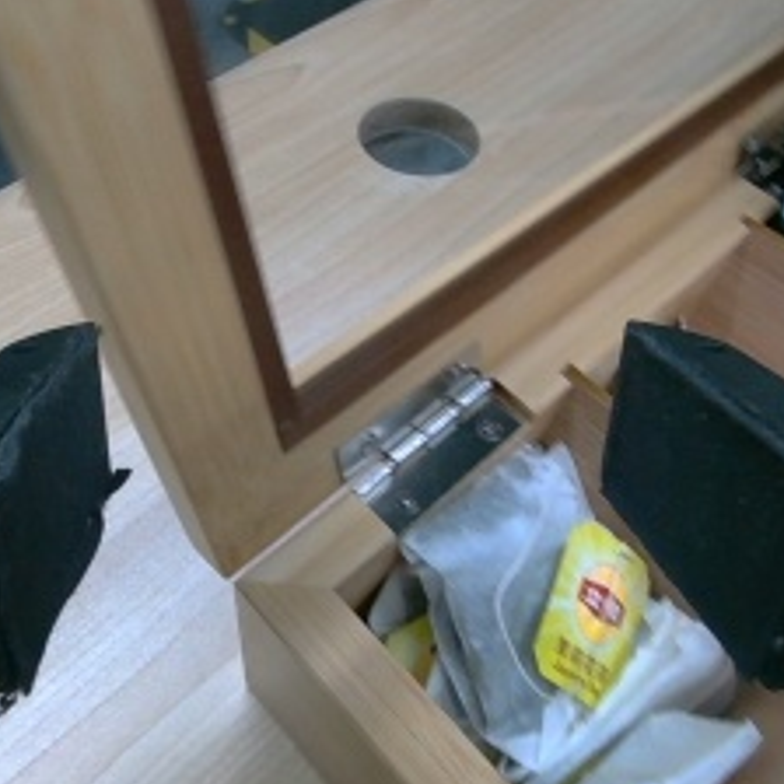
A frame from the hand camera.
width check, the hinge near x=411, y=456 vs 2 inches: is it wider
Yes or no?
No

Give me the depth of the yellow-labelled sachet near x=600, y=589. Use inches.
6 inches

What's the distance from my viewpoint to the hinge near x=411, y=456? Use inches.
6 inches

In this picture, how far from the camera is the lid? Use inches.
11 inches

